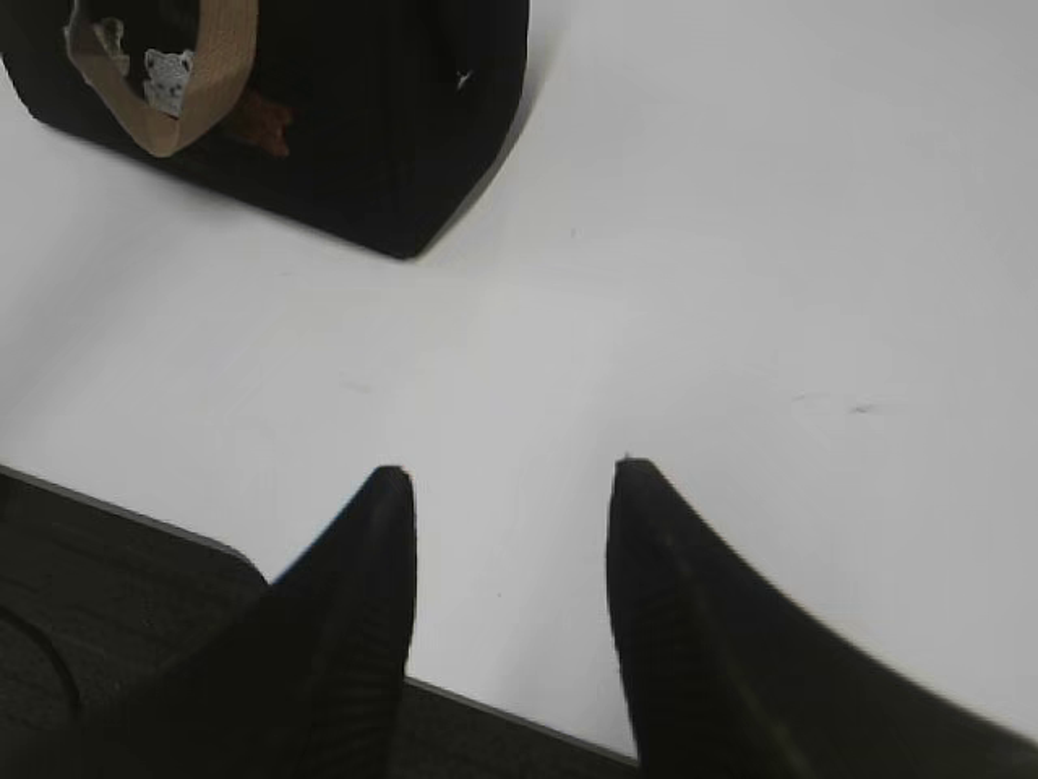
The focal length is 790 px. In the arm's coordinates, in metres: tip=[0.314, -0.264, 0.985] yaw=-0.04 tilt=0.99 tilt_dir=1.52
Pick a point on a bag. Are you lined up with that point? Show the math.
Bag: at (375, 114)
Going straight down, the gripper lands at: (498, 727)
Offset right in the picture ≈ -0.054 m
Offset up in the picture ≈ 0.239 m
Picture right, in the arm's axes = (cos(yaw), sin(yaw)) = (cos(-0.04), sin(-0.04)) = (0.999, -0.040)
Picture up, in the arm's axes = (-sin(yaw), cos(yaw)) = (0.040, 0.999)
Move = offset right × picture right + offset up × picture up = -0.054 × (0.999, -0.040) + 0.239 × (0.040, 0.999) = (-0.044, 0.241) m
New position = tip + move = (0.314, -0.264) + (-0.044, 0.241) = (0.270, -0.023) m
Length of the move = √((-0.044)² + 0.241²) = 0.245 m
Lined up (within 0.02 m)? 0.245 ≥ 0.02, so no
